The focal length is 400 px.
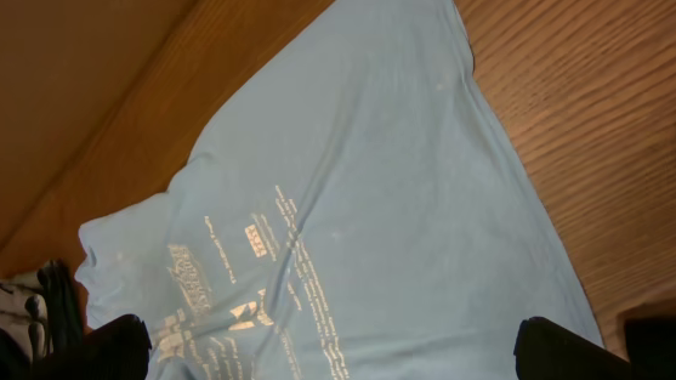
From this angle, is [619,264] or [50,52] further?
[50,52]

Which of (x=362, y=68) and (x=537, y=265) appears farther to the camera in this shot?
(x=362, y=68)

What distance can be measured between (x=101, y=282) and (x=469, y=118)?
626 mm

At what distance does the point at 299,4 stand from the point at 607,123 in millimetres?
334

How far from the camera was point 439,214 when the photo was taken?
15.16 inches

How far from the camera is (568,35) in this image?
1.083 ft

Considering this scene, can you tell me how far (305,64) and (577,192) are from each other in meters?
0.302

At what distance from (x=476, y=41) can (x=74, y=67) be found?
49.0cm

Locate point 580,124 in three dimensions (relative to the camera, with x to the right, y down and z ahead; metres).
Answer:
(0.202, -0.054, 0.328)

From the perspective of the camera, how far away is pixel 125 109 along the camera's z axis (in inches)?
23.62

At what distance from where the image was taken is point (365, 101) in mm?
416

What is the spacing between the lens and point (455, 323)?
38.1 cm

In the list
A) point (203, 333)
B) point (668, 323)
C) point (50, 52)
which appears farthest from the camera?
point (203, 333)

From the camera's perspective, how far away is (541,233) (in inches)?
13.54

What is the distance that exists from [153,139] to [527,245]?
0.507m

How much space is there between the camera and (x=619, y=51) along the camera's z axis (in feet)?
1.031

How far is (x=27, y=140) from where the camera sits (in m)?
0.568

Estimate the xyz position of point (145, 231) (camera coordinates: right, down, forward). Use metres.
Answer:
(-0.292, 0.062, 0.589)

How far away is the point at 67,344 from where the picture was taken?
63.8cm

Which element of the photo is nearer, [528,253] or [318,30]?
[528,253]

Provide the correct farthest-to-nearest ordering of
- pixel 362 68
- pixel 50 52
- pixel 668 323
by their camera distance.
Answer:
pixel 50 52
pixel 362 68
pixel 668 323

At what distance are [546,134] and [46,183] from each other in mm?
784

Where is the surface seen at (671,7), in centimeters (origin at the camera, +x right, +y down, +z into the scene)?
(25.1, -13.7, 29.9)
